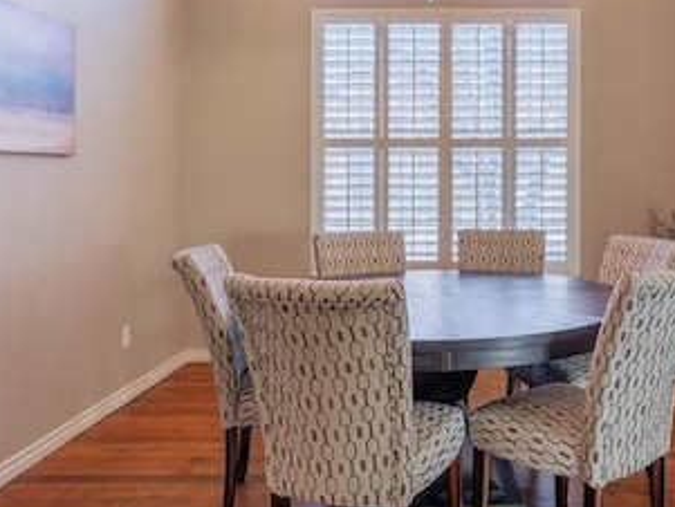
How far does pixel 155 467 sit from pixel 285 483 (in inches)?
53.8

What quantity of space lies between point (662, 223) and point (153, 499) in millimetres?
3326

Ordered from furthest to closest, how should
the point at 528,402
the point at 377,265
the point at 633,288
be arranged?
the point at 377,265 → the point at 528,402 → the point at 633,288

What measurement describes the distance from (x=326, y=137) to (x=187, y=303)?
4.79ft

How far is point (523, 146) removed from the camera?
170 inches

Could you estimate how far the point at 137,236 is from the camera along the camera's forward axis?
4.03m

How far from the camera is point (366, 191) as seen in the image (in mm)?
4531

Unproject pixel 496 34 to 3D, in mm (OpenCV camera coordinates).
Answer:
(1073, -1471, 4257)

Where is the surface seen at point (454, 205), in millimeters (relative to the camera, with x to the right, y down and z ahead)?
(802, -331, 4439)

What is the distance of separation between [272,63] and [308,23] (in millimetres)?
365

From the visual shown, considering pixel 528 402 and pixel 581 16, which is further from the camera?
pixel 581 16

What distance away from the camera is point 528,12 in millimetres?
4189

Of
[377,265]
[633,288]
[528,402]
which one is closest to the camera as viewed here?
[633,288]

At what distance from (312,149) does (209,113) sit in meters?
0.74

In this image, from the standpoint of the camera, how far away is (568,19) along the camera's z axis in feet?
13.6

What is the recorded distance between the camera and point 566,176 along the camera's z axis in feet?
14.1

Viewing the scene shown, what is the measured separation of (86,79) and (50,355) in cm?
131

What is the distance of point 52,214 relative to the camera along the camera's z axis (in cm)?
321

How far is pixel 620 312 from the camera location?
1729mm

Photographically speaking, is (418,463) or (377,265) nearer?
(418,463)

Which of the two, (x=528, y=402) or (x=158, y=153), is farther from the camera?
(x=158, y=153)

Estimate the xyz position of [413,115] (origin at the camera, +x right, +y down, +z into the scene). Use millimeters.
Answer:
(528, -939, 4430)

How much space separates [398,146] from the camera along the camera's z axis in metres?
4.47
